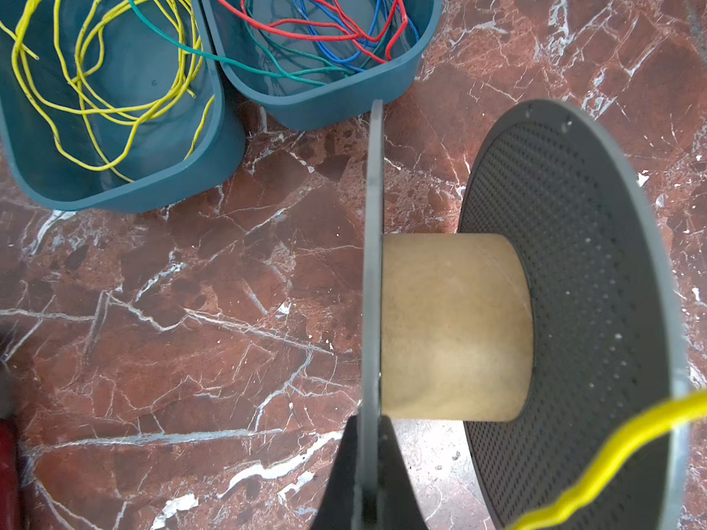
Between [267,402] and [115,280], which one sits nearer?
[267,402]

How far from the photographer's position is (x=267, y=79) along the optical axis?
0.27 m

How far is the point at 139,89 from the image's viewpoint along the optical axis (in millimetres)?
294

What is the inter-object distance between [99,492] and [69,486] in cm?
2.9

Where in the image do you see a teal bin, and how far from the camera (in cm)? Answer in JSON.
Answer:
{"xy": [164, 192], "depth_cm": 24.6}

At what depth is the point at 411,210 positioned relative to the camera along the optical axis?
0.864 ft

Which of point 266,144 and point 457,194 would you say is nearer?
point 457,194

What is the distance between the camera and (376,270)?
79mm

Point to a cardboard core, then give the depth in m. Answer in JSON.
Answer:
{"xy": [454, 326], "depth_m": 0.120}

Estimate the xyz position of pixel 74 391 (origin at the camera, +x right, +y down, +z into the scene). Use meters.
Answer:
(-0.254, 0.108, 0.289)

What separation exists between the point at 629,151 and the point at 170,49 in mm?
429

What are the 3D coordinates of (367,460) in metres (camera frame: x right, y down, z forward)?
(0.004, 0.042, 0.068)

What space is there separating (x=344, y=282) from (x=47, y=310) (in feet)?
0.92

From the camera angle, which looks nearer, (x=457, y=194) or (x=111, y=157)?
(x=457, y=194)

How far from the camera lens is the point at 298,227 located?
0.899 ft

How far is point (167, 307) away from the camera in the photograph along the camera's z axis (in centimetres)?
28.4

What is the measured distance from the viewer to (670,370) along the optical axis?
2.36 inches

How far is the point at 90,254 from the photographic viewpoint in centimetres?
29.5

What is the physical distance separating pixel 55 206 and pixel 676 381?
0.33m
